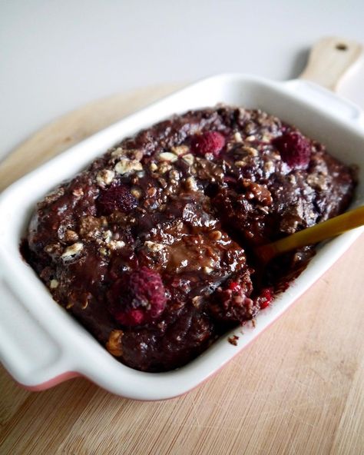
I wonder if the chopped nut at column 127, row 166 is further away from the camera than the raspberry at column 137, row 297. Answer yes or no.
Yes
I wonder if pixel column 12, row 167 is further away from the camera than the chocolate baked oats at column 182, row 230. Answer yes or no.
Yes
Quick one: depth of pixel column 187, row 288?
About 23.9 cm from the camera.
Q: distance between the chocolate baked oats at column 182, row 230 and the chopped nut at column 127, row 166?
Somewhere around 3.8 cm.
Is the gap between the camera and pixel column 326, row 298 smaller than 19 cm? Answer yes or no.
No
